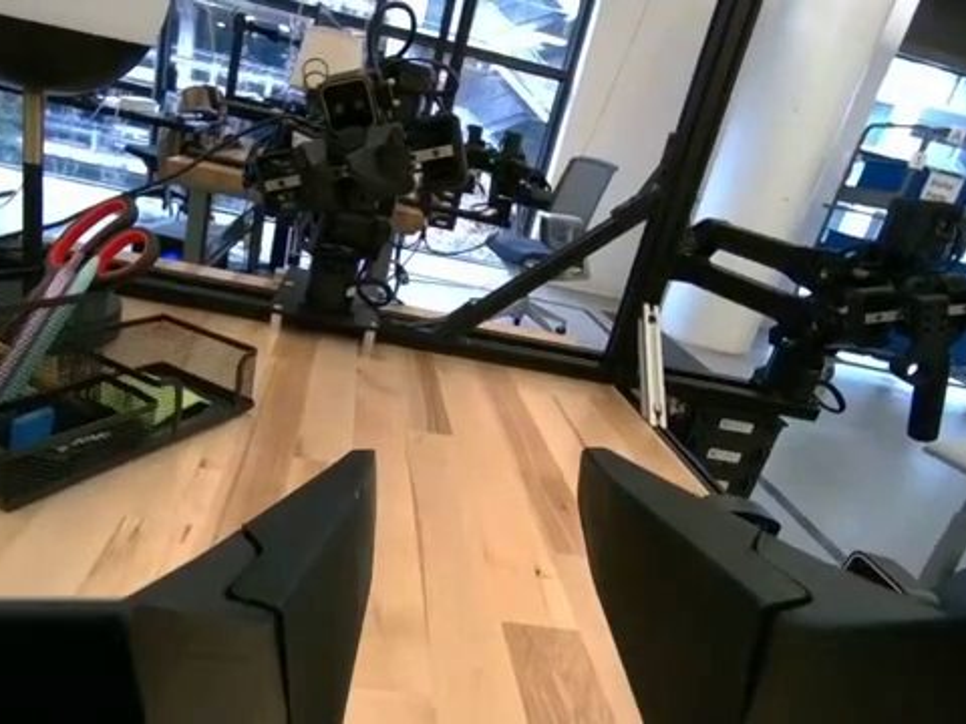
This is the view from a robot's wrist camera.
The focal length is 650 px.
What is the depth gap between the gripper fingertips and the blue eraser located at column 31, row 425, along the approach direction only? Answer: 255 millimetres.
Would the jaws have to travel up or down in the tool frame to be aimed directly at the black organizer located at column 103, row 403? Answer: Down.
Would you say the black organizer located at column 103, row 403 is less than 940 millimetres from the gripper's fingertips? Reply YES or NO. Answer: YES.
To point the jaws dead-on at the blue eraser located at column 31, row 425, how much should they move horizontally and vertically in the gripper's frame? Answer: Left: 245 millimetres; down: 109 millimetres.
